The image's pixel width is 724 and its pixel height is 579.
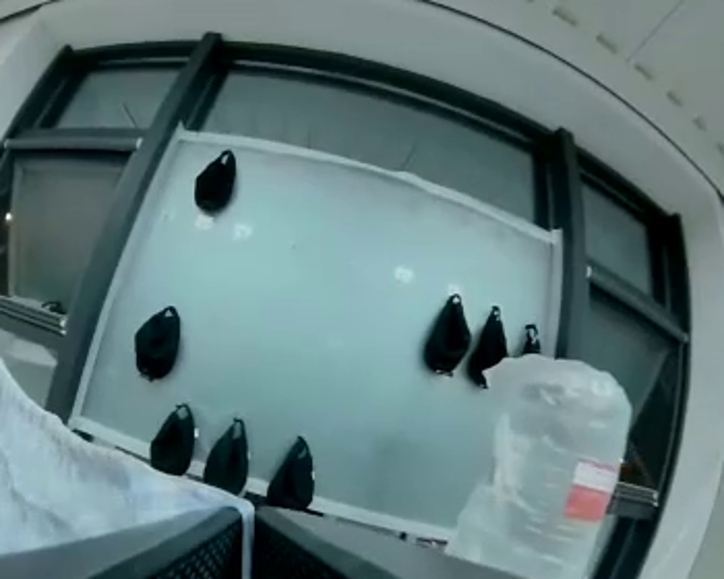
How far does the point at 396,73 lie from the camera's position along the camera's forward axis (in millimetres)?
1393

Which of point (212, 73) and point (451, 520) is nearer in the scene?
point (451, 520)

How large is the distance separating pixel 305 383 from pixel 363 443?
27.3cm

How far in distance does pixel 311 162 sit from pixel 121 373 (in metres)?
1.053

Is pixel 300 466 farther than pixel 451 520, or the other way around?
pixel 451 520

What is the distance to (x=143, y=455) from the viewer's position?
74.9 centimetres

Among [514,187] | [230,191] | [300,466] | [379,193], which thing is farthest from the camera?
[514,187]

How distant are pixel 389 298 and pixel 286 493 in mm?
716

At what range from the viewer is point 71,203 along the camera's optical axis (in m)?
0.990

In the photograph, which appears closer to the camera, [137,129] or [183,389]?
[183,389]

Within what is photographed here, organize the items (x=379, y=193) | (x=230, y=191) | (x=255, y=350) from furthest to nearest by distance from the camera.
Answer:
(x=379, y=193), (x=230, y=191), (x=255, y=350)

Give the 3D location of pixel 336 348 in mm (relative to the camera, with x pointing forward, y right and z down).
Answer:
(1013, -79, 188)

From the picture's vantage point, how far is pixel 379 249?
1.147 meters

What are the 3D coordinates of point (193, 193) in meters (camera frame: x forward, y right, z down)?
(1.060, -0.603, -0.388)

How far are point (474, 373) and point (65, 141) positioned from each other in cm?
185.7

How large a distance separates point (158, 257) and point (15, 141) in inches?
41.49

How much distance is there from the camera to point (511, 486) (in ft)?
1.710

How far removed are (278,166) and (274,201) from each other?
15.8 centimetres

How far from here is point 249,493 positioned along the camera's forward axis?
813 millimetres

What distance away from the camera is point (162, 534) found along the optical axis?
2.20 inches

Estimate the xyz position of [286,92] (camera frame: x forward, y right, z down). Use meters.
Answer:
(1.356, -0.287, -0.924)

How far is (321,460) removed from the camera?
35.55 inches

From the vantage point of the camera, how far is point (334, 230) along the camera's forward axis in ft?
3.705
